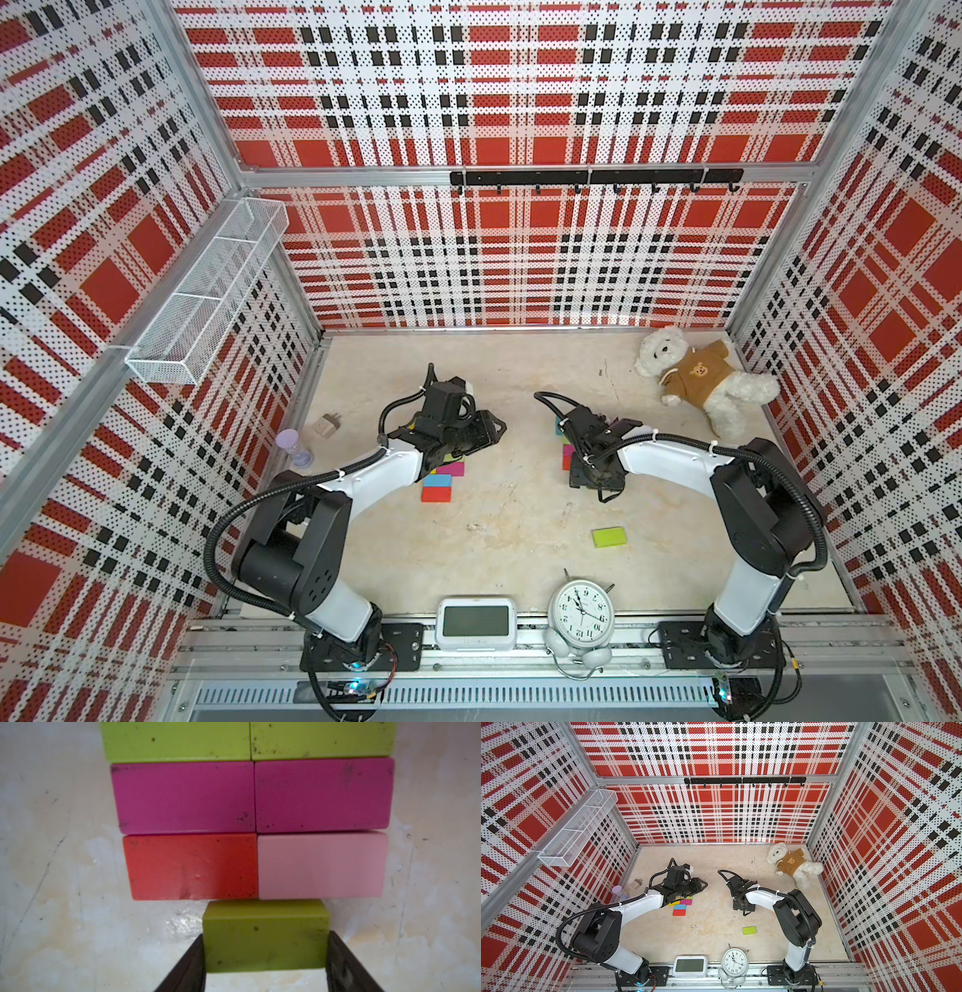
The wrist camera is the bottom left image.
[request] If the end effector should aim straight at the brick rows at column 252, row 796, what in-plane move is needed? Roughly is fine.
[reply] Left by 0cm, up by 7cm.
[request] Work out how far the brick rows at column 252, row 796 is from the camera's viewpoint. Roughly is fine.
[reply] Around 8cm.
